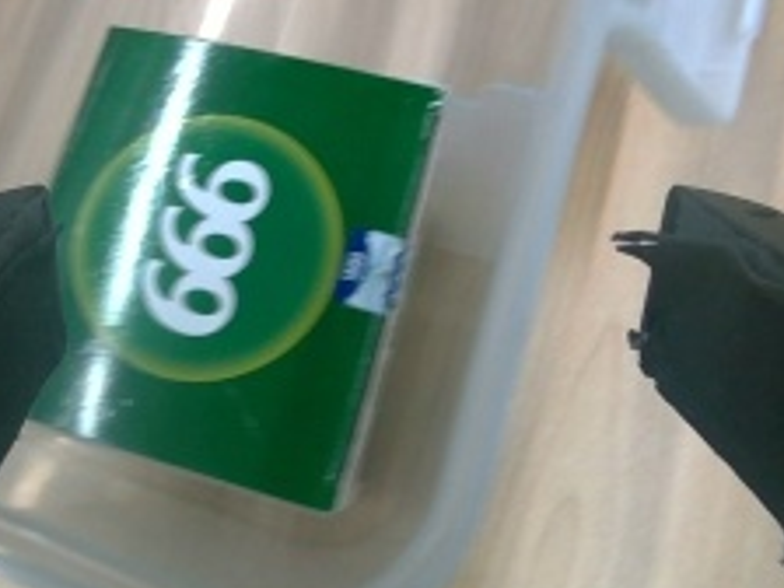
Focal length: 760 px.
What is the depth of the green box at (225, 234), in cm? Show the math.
Physical size: about 8.4 cm
Endpoints: (172, 463), (268, 54)
Apparent size = sqrt((268 - 172)^2 + (463 - 54)^2) = 420 px
Distance from the camera = focal length * physical size / apparent size = 760 * 8.4 / 420 = 15.2 cm
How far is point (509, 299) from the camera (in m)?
0.22
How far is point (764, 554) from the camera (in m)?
0.19
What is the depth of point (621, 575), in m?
0.19
